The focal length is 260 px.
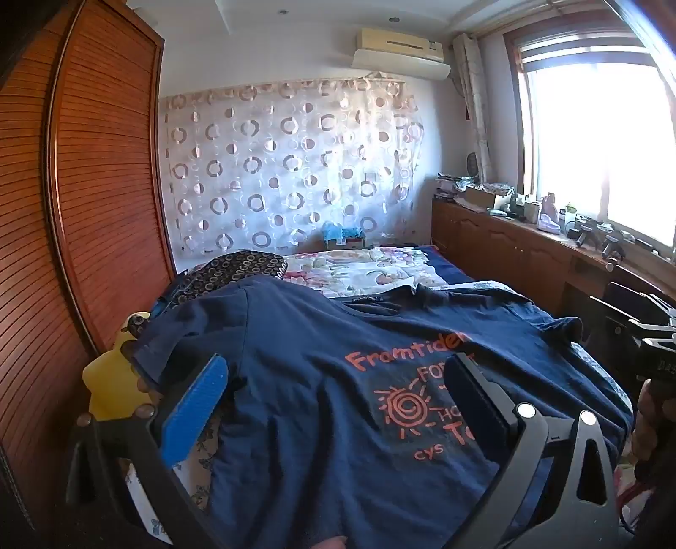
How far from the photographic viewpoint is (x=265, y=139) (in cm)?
181.2

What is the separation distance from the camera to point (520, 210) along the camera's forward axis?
5.037 ft

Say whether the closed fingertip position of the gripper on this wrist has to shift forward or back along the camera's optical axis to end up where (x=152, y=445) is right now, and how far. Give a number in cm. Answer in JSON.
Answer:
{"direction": "back", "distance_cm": 8.3}

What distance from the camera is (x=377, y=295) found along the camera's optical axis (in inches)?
19.82

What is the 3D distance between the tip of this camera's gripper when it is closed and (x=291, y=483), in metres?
0.163

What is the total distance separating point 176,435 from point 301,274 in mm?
1262

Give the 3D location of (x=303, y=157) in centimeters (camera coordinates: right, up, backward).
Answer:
(-25.9, 99.6, -193.4)

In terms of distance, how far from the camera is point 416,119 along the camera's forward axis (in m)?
1.927

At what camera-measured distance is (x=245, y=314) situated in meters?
0.305

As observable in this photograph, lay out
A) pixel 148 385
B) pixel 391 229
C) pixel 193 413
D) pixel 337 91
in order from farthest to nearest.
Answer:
pixel 391 229, pixel 337 91, pixel 148 385, pixel 193 413

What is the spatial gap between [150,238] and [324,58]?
195.3cm

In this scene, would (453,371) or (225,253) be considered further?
(225,253)

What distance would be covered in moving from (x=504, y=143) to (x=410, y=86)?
97.1cm

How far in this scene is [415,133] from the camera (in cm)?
197.9

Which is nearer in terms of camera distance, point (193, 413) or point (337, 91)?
point (193, 413)

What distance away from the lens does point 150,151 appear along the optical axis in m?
0.892

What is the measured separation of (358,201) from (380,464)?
213.9cm

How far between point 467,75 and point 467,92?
18.1 cm

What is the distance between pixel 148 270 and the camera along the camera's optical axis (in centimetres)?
94.8

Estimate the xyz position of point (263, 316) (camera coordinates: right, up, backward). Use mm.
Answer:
(-93, -47, -324)

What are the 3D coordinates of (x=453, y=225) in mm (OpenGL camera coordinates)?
(1008, 472, -2026)

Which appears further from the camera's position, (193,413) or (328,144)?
(328,144)

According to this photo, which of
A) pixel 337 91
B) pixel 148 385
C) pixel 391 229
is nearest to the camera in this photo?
pixel 148 385

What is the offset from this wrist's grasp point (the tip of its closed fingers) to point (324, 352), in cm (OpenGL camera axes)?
(-1.5, -6.3, -21.1)

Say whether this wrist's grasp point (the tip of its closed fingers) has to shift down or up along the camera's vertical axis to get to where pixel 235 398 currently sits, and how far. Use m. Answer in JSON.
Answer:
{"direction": "down", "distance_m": 0.084}

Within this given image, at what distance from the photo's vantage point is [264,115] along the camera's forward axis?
1729 mm

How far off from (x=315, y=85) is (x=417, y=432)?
2.305 metres
